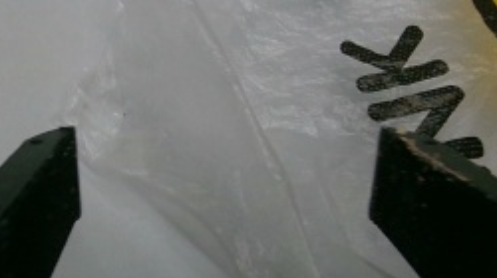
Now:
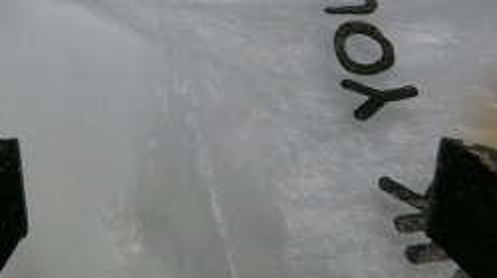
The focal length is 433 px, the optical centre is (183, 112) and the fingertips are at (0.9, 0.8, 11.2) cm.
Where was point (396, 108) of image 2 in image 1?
out of view
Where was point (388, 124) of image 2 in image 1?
out of view
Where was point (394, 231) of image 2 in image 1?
[356, 91]
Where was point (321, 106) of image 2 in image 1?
out of view
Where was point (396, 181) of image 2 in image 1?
[358, 44]
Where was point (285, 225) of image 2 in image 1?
[241, 90]
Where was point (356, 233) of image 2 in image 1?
[317, 94]
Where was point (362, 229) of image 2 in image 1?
[323, 90]
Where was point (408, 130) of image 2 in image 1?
out of view
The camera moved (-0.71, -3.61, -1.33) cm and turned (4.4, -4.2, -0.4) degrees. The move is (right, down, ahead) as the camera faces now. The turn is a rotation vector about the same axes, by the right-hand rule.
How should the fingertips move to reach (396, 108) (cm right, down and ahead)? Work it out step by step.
Same point in image 1: out of view, so can't triangulate
Depth ~ 16.9 cm
Right of the camera = (x - centre x) * depth / focal length = (396 - 183) * 16.9 / 433 = 8.3 cm
Down from the camera = (y - centre y) * depth / focal length = (108 - 112) * 16.9 / 433 = -0.2 cm
Offset = (right, down, depth) - fingertips = (8.3, -0.2, 16.9) - (0.9, 0.8, 11.2) = (7.4, -1.0, 5.7) cm
Between the fingers? no
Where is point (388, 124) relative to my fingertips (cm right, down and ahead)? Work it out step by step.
Same point in image 1: out of view, so can't triangulate
Depth ~ 16.6 cm
Right of the camera = (x - centre x) * depth / focal length = (388 - 183) * 16.6 / 433 = 7.9 cm
Down from the camera = (y - centre y) * depth / focal length = (124 - 112) * 16.6 / 433 = 0.5 cm
Offset = (right, down, depth) - fingertips = (7.9, 0.5, 16.6) - (0.9, 0.8, 11.2) = (7.0, -0.3, 5.4) cm
Between the fingers? no
